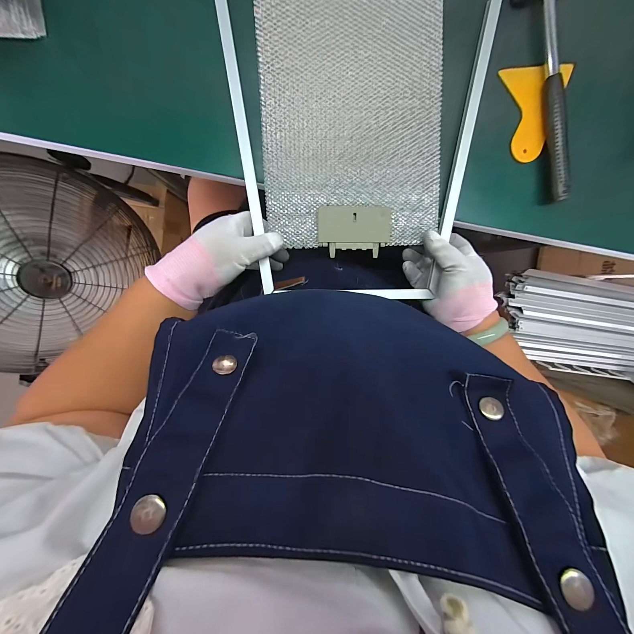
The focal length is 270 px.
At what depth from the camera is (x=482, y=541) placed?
0.126 meters

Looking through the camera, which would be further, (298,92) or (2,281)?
(2,281)

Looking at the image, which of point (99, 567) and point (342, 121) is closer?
point (99, 567)

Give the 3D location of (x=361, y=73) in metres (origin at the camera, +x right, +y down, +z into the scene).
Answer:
(0.049, -0.269, 0.297)

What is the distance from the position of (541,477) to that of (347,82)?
1.274 feet

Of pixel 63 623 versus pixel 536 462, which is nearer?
pixel 63 623

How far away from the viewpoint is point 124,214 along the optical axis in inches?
25.95

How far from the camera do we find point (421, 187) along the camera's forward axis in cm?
31.6

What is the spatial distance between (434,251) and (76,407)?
385 mm

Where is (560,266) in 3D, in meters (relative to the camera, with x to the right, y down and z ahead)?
(0.988, -0.204, 1.090)

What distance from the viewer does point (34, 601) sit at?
0.327ft

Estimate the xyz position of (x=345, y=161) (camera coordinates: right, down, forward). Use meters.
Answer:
(0.032, -0.179, 0.309)

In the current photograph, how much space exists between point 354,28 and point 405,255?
250 millimetres

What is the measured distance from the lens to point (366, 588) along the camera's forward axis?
110 mm

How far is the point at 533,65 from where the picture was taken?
1.009 ft

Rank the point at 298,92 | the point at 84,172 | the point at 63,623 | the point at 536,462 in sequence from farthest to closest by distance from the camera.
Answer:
the point at 84,172 > the point at 298,92 > the point at 536,462 > the point at 63,623

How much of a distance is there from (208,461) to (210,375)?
0.049 meters

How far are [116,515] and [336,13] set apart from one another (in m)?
0.456

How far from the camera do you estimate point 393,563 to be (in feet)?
0.363

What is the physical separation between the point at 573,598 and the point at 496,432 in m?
0.070

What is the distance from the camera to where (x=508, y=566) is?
0.406 feet

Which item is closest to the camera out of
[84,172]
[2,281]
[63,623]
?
[63,623]

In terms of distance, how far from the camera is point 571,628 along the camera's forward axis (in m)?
0.111
